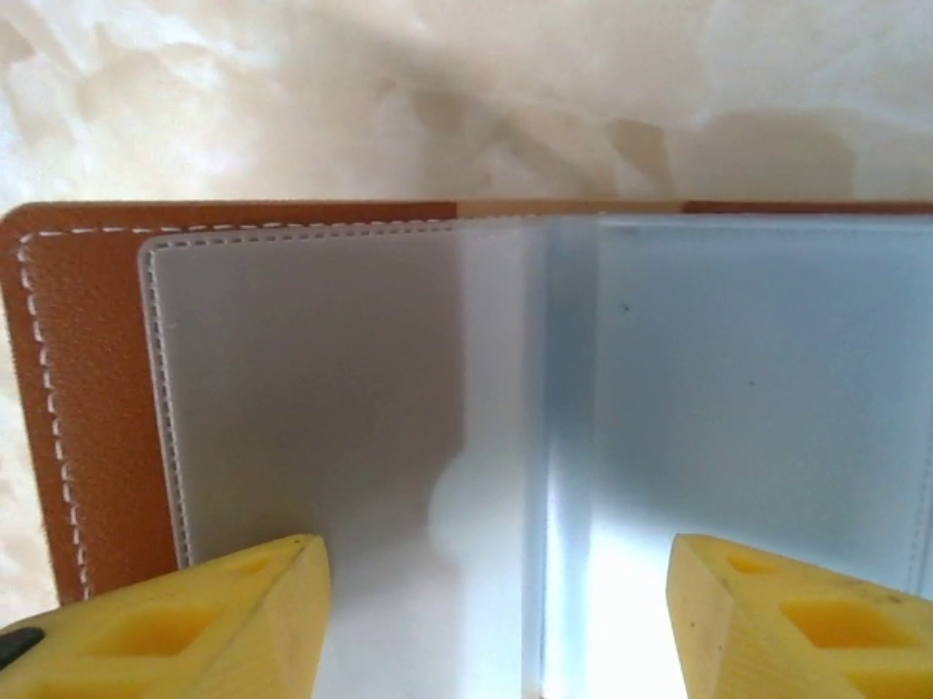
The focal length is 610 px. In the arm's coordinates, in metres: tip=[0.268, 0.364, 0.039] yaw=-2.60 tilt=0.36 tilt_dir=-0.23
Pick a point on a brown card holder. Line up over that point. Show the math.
Brown card holder: pixel (70, 257)
Where the gripper would land: (525, 508)
Gap right in the image ~ -0.047 m
Gap up in the image ~ 0.047 m
Image right, in the arm's axes = (cos(yaw), sin(yaw)) = (cos(-2.60), sin(-2.60)) = (-0.857, -0.516)
Image up, in the arm's axes = (-sin(yaw), cos(yaw)) = (0.516, -0.857)
Move = gap right * image right + gap up * image up = -0.047 * (-0.857, -0.516) + 0.047 * (0.516, -0.857) = (0.065, -0.016) m
New position = tip + move = (0.268, 0.364) + (0.065, -0.016) = (0.333, 0.348) m
Length of the move = sqrt(0.065**2 + (-0.016)**2) = 0.067 m
Lined up to begin with (within 0.02 m)? 0.067 >= 0.02, so no
